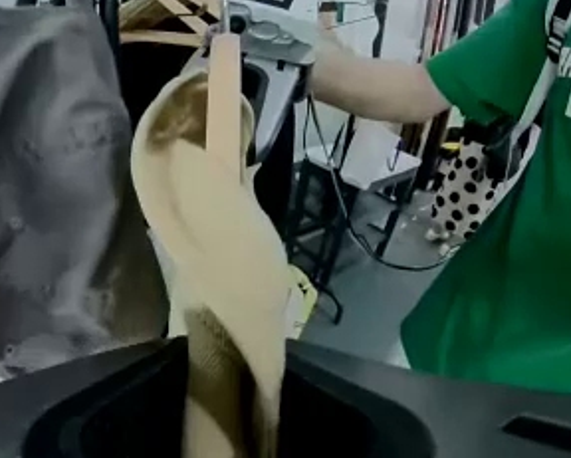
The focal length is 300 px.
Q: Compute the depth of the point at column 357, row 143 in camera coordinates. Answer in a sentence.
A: It's about 1.28 m away.
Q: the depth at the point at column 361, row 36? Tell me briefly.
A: 0.93 m.
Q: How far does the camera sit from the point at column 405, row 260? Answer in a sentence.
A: I'd say 2.19 m.
